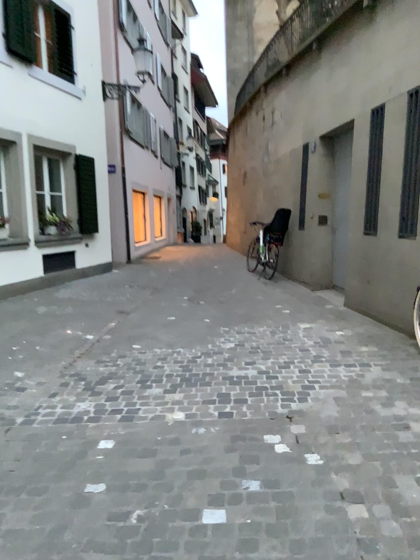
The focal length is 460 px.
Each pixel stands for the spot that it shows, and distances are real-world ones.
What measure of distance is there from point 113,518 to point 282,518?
2.42 ft

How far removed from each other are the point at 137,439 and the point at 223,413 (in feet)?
1.94

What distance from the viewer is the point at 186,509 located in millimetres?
2070

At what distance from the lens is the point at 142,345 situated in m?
4.59

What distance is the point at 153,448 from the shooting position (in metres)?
2.62

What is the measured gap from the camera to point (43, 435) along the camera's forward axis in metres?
2.86

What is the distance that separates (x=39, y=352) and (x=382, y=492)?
3411 millimetres

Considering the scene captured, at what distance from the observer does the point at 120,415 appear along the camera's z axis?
3.07m

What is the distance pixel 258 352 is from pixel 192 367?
675 mm

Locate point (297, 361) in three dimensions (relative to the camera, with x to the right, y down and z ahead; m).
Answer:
(0.76, 0.75, 3.99)

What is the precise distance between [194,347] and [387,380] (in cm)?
178

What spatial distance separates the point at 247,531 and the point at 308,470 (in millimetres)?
535

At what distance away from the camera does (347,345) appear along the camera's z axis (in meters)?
4.35

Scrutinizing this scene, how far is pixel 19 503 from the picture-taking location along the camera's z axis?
2.18m

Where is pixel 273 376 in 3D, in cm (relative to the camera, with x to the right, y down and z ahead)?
(51, 81, 366)

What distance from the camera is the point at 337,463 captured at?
2359 mm

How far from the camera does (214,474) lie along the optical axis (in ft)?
7.60

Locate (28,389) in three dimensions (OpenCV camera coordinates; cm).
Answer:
(-142, 91, 363)
